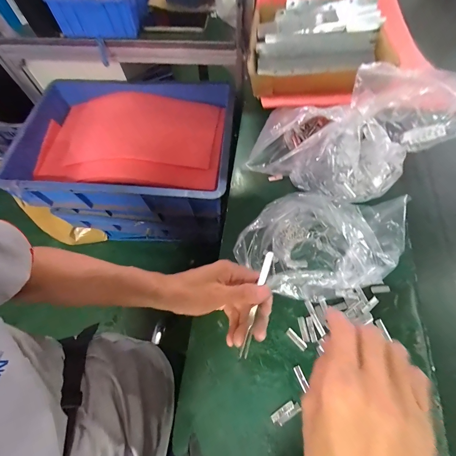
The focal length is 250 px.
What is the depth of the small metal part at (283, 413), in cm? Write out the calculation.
Edge pixels: (273, 423), (298, 403)
True size: about 3.8 cm
Size in the image = sqrt((298 - 273)^2 + (423 - 403)^2) = 32 px
Distance from the camera = focal length * true size / size in the image = 250 * 3.8 / 32 = 29.7 cm
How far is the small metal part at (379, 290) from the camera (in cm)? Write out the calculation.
Edge pixels: (370, 290), (390, 288)
True size: about 2.7 cm
Size in the image = sqrt((390 - 370)^2 + (290 - 288)^2) = 20 px
Distance from the camera = focal length * true size / size in the image = 250 * 2.7 / 20 = 33.8 cm
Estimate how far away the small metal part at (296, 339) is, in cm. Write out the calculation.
Edge pixels: (287, 329), (305, 349)
True size: about 3.5 cm
Size in the image = sqrt((305 - 287)^2 + (349 - 329)^2) = 27 px
Distance from the camera = focal length * true size / size in the image = 250 * 3.5 / 27 = 32.4 cm
